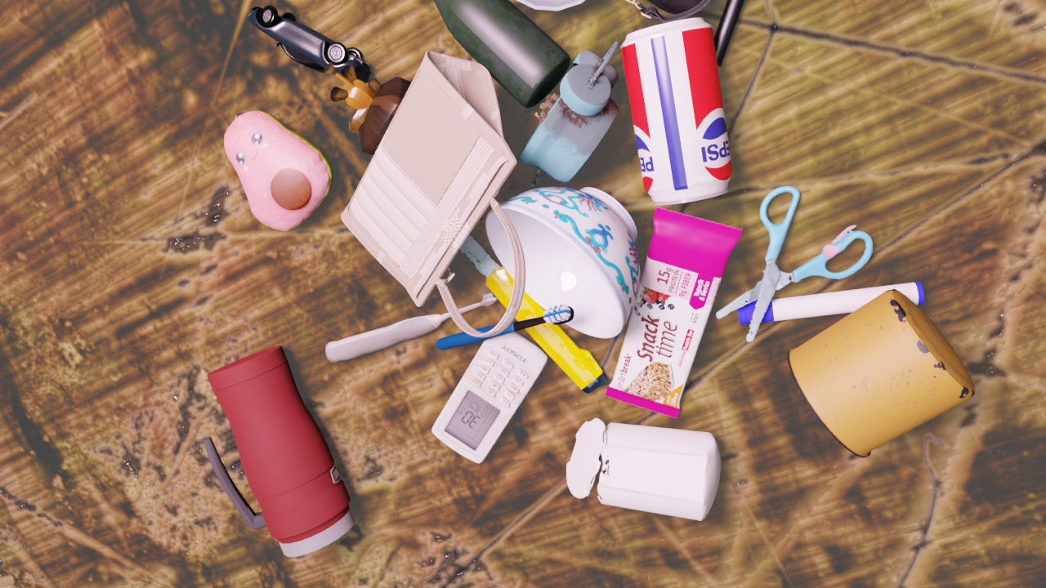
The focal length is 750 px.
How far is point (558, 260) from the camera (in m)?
0.58
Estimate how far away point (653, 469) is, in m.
0.62
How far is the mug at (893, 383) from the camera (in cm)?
58.5
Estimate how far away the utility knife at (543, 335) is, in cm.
68.8
